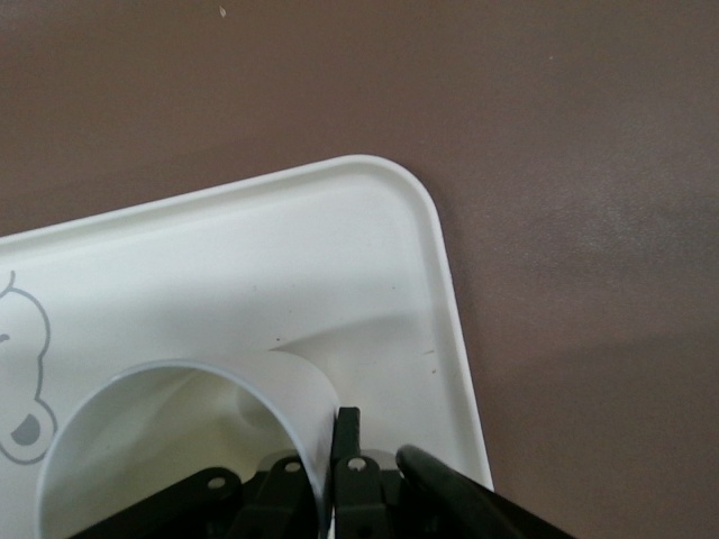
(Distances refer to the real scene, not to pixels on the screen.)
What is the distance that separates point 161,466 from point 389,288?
0.364 feet

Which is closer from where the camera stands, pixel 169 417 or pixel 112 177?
pixel 169 417

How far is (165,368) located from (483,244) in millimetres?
130

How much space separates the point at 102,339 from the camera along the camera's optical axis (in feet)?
0.654

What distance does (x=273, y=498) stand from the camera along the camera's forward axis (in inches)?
3.95

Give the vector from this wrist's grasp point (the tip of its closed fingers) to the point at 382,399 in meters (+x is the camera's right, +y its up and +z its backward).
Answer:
(0.019, 0.006, -0.020)

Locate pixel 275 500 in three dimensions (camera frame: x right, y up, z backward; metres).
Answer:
(-0.020, -0.053, -0.099)

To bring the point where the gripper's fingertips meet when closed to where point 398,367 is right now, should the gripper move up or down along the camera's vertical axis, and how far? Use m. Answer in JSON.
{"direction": "up", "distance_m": 0.019}

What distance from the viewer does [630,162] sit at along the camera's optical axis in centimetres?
17.7

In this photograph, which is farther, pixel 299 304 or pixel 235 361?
pixel 299 304

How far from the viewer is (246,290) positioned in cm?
19.1

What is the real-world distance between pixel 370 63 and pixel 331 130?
0.034 meters

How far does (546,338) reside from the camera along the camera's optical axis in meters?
0.179

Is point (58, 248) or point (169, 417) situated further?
point (58, 248)

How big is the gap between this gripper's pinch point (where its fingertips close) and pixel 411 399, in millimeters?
37

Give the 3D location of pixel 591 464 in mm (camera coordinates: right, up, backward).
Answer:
(94, -79, -177)

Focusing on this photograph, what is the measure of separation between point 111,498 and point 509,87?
213 millimetres

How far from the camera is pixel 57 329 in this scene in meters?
0.202

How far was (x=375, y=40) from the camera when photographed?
18.8cm

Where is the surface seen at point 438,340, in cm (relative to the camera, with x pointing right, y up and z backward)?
(3.2, -2.9, -18.2)

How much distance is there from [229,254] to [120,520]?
0.379 feet

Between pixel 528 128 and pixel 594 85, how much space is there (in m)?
0.032

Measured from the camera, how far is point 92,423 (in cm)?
13.3

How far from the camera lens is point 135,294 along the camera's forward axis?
19.7 cm

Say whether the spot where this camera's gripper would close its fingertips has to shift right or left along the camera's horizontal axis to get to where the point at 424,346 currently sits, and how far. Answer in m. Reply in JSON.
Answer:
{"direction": "right", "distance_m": 0.037}
